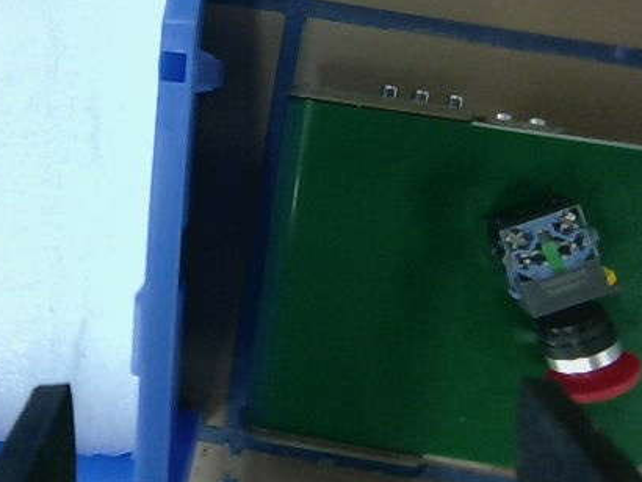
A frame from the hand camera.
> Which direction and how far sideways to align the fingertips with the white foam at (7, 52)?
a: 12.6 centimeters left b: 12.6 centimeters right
a
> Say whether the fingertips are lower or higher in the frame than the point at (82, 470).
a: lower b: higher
b
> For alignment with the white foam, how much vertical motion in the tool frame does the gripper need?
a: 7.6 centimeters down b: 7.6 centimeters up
b
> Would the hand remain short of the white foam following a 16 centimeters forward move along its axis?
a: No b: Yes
b
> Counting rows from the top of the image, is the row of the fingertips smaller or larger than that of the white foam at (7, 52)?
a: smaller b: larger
b
